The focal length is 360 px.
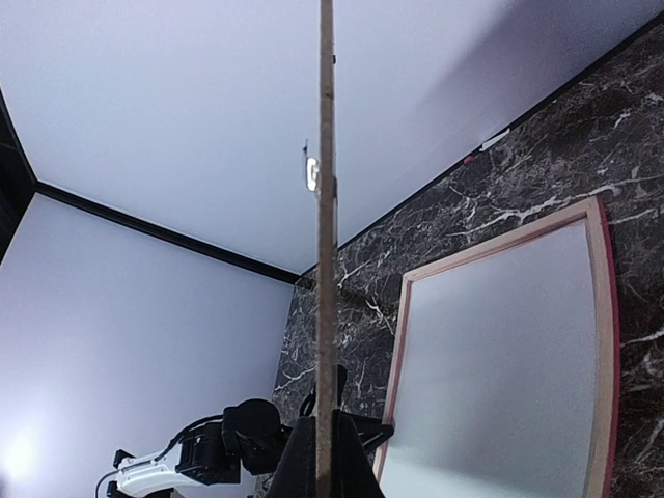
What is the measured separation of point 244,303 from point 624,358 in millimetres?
1018

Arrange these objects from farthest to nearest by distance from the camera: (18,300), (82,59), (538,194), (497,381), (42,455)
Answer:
(18,300) > (42,455) > (82,59) > (538,194) > (497,381)

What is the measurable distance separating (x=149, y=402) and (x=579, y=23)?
1.220 meters

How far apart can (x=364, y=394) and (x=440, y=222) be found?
31.6 cm

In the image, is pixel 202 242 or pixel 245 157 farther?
pixel 202 242

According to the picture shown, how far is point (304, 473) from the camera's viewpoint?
0.064 meters

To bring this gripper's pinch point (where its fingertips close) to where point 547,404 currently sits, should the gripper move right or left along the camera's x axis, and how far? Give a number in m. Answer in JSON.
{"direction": "right", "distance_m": 0.218}

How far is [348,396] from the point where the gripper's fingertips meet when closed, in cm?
57.0

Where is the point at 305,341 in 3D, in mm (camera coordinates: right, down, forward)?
(-44, 238, 899)

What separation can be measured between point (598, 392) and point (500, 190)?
0.296 m

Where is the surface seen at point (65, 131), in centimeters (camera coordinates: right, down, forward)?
(-61.2, -28.2, 66.2)

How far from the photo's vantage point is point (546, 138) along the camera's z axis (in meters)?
0.382

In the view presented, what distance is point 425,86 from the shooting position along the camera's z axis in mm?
461

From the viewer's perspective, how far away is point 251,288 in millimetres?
1127

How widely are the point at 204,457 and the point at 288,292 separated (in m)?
0.801

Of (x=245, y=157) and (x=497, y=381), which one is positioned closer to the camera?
(x=497, y=381)

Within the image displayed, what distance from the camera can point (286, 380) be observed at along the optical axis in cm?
92.1

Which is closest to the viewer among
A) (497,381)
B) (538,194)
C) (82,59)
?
(497,381)

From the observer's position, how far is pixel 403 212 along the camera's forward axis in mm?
667

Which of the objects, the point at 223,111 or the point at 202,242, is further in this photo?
the point at 202,242

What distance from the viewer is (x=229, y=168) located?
28.56 inches

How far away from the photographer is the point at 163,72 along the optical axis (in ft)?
1.658

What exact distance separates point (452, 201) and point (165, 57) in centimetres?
51.8

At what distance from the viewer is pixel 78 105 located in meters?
0.584

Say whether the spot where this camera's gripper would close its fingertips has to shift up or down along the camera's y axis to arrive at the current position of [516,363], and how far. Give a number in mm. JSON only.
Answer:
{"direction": "down", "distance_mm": 71}

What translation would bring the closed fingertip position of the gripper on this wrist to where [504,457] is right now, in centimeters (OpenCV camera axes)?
(18.7, 16.1, 19.7)

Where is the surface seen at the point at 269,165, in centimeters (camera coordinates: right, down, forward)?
(-10.7, -16.9, 69.4)
